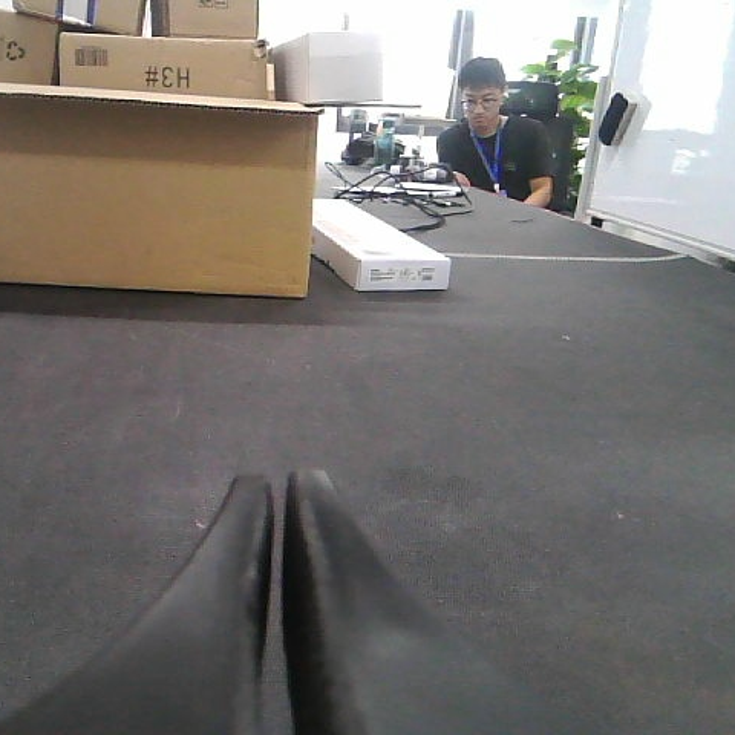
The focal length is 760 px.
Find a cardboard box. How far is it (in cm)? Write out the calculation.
Pixel: (124, 190)
Opposite edges: (100, 286), (111, 90)
Span in pixels = √((111 - 100)² + (286 - 90)²) = 196 px
True span ≈ 24.8 cm
Distance from the camera = focal length × true span / span in pixels = 760 × 24.8 / 196 = 96.2 cm
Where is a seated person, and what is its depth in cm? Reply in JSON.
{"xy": [492, 138], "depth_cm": 316.0}
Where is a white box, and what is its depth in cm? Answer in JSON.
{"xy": [380, 261], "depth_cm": 104.8}
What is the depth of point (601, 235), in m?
1.631
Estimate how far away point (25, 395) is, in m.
0.641
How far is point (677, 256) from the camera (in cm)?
141.1
